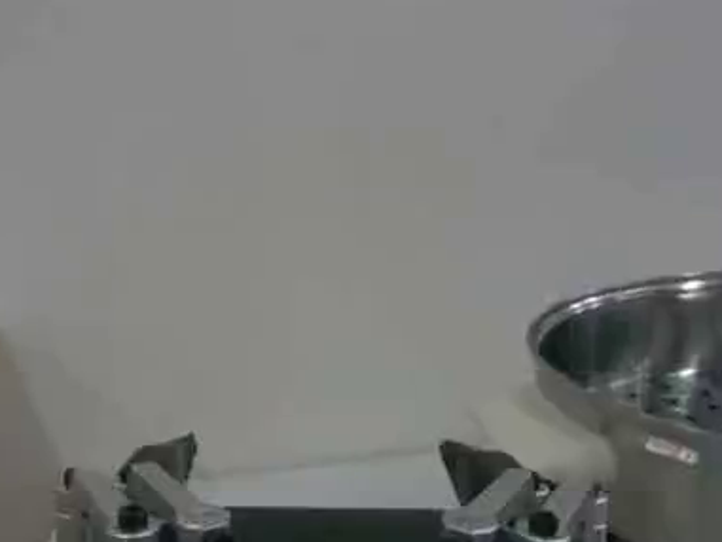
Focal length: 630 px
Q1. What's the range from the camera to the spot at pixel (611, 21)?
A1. 64.8 cm

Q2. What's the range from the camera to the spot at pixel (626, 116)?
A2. 67.2 cm

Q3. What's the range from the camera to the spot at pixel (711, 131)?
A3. 68.3 cm

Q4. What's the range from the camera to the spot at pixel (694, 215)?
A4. 70.1 cm

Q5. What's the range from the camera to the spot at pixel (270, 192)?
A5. 64.6 cm

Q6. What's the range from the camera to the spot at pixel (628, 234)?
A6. 69.9 cm

